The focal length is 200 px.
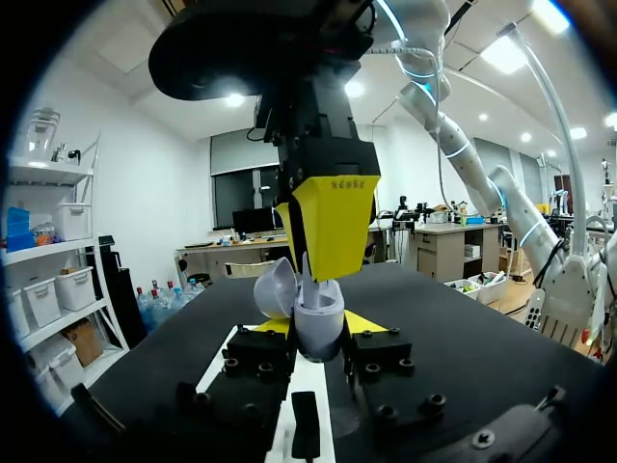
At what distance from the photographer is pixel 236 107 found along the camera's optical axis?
2.117 metres

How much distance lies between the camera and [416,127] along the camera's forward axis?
274.8 cm

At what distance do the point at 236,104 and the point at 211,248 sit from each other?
1.841 m

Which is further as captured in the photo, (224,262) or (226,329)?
(224,262)

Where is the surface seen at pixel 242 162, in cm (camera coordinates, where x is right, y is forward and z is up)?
(-122.5, 298.7, 118.5)

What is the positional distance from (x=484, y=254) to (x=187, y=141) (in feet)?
13.926

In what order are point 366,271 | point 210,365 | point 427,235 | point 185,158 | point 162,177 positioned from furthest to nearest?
point 185,158
point 162,177
point 427,235
point 366,271
point 210,365

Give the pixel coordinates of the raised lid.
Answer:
(277, 290)

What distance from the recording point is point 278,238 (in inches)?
95.65

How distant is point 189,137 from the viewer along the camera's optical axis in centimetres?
254.3

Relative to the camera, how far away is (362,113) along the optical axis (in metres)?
2.622

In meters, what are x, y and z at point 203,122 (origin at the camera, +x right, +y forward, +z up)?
(-1.635, 2.240, 1.628)

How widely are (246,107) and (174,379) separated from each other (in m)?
2.850

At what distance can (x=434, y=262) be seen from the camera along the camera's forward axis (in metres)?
1.632

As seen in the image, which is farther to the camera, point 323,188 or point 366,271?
point 366,271

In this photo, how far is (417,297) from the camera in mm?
394

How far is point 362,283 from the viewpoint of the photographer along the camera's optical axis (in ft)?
1.794

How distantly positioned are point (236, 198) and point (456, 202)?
12.222 ft
